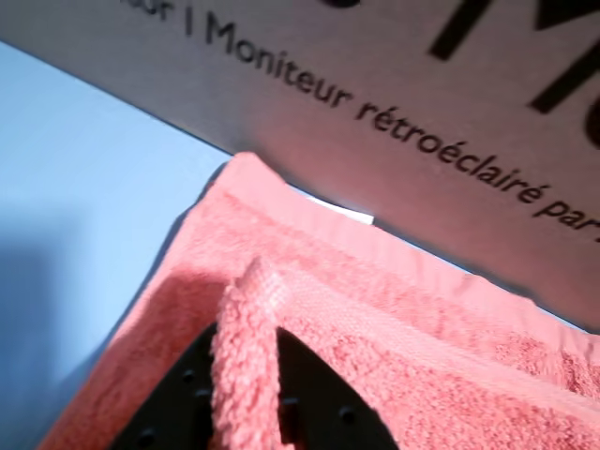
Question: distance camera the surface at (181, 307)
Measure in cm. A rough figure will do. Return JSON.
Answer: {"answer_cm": 11}

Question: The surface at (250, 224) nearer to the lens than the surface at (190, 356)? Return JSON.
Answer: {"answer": false}

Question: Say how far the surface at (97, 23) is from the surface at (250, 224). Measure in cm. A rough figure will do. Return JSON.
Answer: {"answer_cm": 9}

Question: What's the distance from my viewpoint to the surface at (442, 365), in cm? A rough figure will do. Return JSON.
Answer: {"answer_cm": 12}

